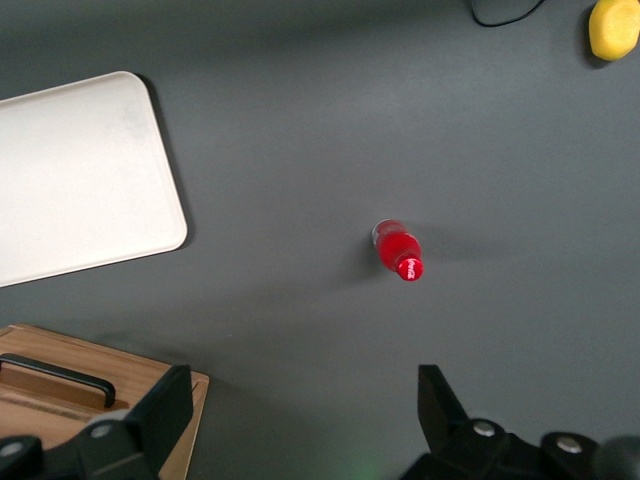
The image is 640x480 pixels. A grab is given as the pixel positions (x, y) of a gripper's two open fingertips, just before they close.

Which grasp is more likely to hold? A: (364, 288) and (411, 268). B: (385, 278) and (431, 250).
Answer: B

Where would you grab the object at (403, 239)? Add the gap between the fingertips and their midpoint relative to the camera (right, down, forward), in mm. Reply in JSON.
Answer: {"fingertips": [[384, 271], [423, 243]], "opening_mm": 54, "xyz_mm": [91, 20, 446]}

